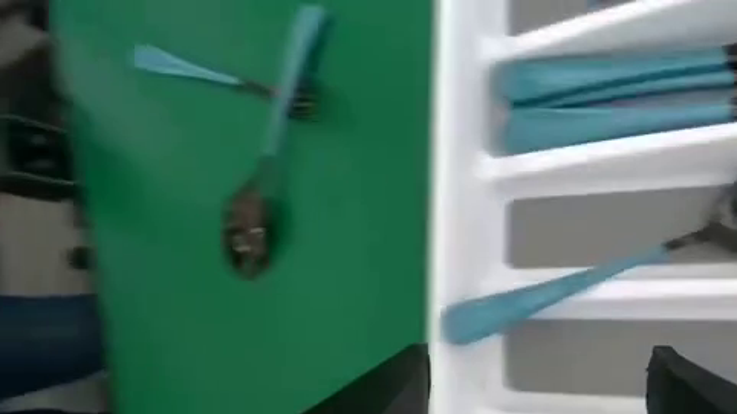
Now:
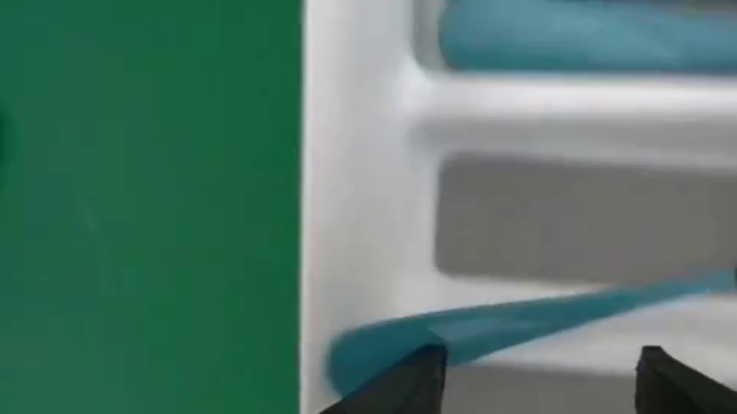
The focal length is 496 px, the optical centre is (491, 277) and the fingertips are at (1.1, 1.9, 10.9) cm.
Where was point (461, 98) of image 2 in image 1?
[515, 167]
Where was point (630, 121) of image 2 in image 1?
[607, 165]
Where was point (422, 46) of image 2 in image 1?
[494, 148]
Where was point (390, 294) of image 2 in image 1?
[478, 281]
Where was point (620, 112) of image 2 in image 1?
[600, 161]
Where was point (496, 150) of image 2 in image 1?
[536, 192]
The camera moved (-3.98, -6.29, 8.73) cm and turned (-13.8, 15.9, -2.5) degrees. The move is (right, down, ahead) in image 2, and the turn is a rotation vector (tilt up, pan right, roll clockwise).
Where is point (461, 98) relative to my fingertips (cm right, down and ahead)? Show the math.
In image 1: (515, 167)
Lens distortion: small
Corrected for the turn = (515, 167) rotated by (13.8, -15.9, 2.5) degrees = (379, 24)
Parallax in x = 379 − 461 = -82 px
Pixels from centre = 379 − 491 = -112 px
Depth = (focal length × move right − pixels from centre × move ahead) ÷ parallax = (496 × (-3.98) − (-112) × 8.73) ÷ (-82) = (-1974.08 − (-977.76)) ÷ (-82) = -996.32 ÷ (-82) = 12.2 cm
Right of the camera = (x − centre x) × depth ÷ focal length = (461 − 491) × 12.2 ÷ 496 = -0.7 cm
Down from the camera = (y − centre y) × depth ÷ focal length = (98 − 277) × 12.2 ÷ 496 = -4.4 cm
From the fingertips = (right, down, depth) − fingertips = (-0.7, -4.4, 12.2) − (1.1, 1.9, 10.9) = (-1.8, -6.3, 1.3) cm
Between the fingers? no
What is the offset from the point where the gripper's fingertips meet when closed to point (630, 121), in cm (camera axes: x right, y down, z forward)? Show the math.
In image 1: (607, 165)
Lens distortion: small
Corrected for the turn = (607, 165) rotated by (13.8, -15.9, 2.5) degrees = (478, 37)
Parallax in x = 478 − 630 = -152 px
Pixels from centre = 478 − 491 = -13 px
Depth = (focal length × move right − pixels from centre × move ahead) ÷ parallax = (496 × (-3.98) − (-13) × 8.73) ÷ (-152) = (-1974.08 − (-113.49)) ÷ (-152) = -1860.59 ÷ (-152) = 12.2 cm
Right of the camera = (x − centre x) × depth ÷ focal length = (630 − 491) × 12.2 ÷ 496 = 3.4 cm
Down from the camera = (y − centre y) × depth ÷ focal length = (121 − 277) × 12.2 ÷ 496 = -3.8 cm
From the fingertips = (right, down, depth) − fingertips = (3.4, -3.8, 12.2) − (1.1, 1.9, 10.9) = (2.3, -5.7, 1.3) cm
Between the fingers? no
